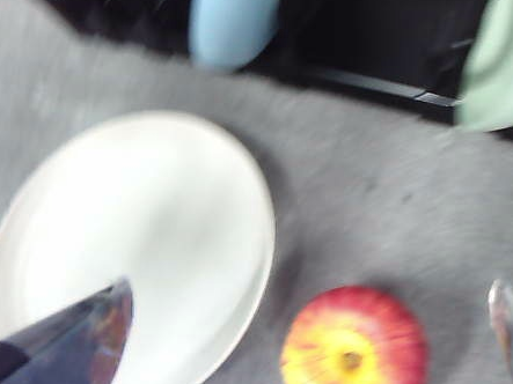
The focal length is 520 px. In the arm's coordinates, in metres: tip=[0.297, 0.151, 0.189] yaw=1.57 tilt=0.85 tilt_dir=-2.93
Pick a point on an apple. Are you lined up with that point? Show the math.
Apple: pixel (354, 360)
Where the gripper would land if lowered straight down: (370, 362)
Offset right in the image ~ -0.007 m
Offset up in the image ~ 0.001 m
Image right, in the arm's axes = (cos(yaw), sin(yaw)) = (cos(1.57), sin(1.57)) = (0.001, 1.000)
Image up, in the arm's axes = (-sin(yaw), cos(yaw)) = (-1.000, 0.001)
Move = offset right * image right + offset up * image up = -0.007 * (0.001, 1.000) + 0.001 * (-1.000, 0.001) = (-0.001, -0.007) m
Goal = tip + move = (0.297, 0.151) + (-0.001, -0.007) = (0.296, 0.144) m
Length of the move = sqrt((-0.001)**2 + (-0.007)**2) = 0.007 m
Lined up (within 0.02 m)? 0.007 < 0.02, so yes
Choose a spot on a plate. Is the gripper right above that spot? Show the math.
Plate: pixel (132, 252)
Where the gripper would land if lowered straight down: (370, 362)
Offset right in the image ~ -0.164 m
Offset up in the image ~ 0.082 m
Image right, in the arm's axes = (cos(yaw), sin(yaw)) = (cos(1.57), sin(1.57)) = (0.001, 1.000)
Image up, in the arm's axes = (-sin(yaw), cos(yaw)) = (-1.000, 0.001)
Move = offset right * image right + offset up * image up = -0.164 * (0.001, 1.000) + 0.082 * (-1.000, 0.001) = (-0.082, -0.164) m
Goal = tip + move = (0.297, 0.151) + (-0.082, -0.164) = (0.215, -0.013) m
Length of the move = sqrt((-0.082)**2 + (-0.164)**2) = 0.183 m
Lined up (within 0.02 m)? 0.183 >= 0.02, so no
